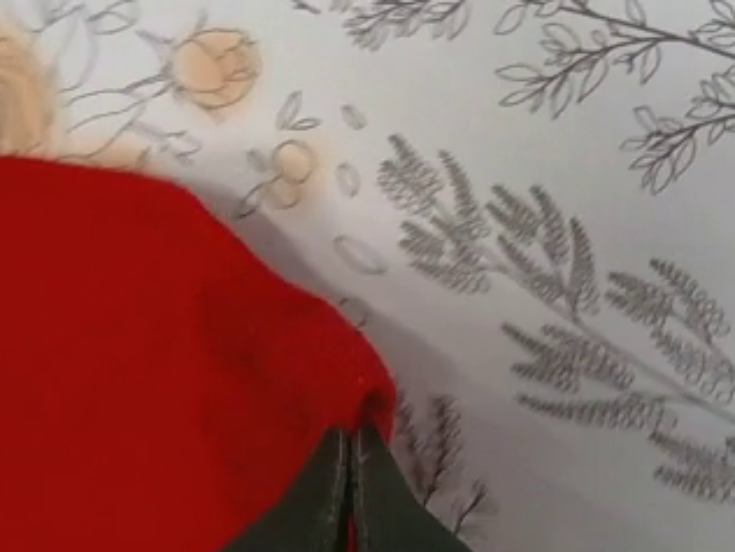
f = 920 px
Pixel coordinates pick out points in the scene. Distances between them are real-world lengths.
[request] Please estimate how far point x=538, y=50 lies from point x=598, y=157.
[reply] Just about 2.3 cm.
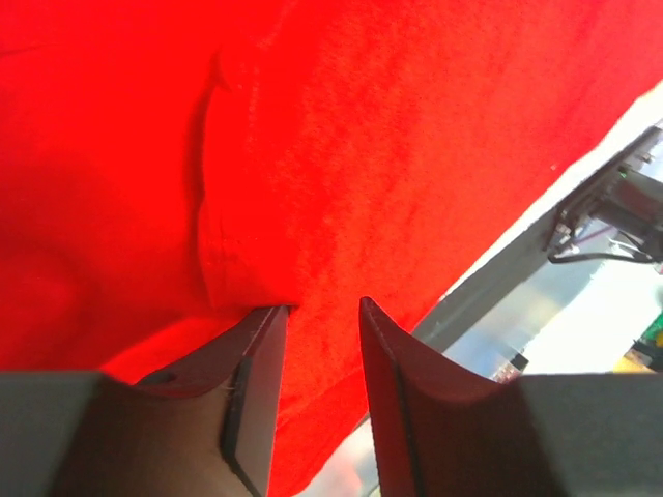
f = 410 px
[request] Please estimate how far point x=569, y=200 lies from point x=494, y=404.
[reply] Just about 45.4 cm.
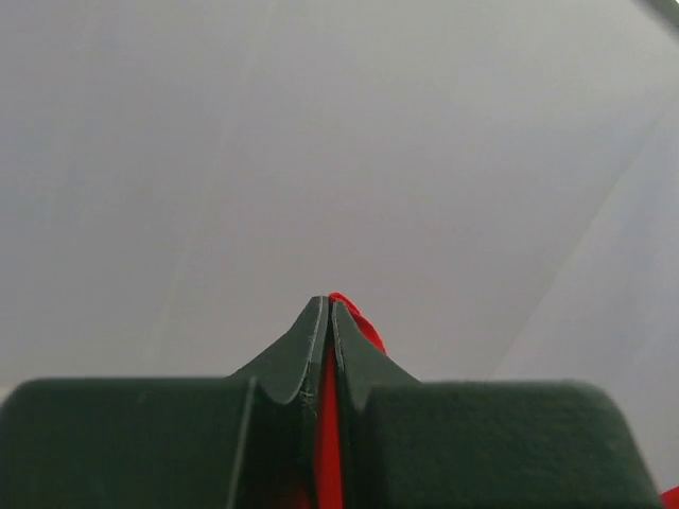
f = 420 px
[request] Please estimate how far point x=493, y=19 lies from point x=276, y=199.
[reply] Just about 44.6 cm.
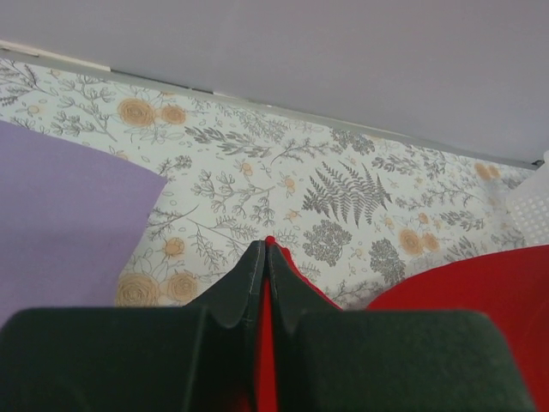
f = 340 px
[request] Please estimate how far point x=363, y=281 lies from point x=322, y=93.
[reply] Just about 27.2 cm.
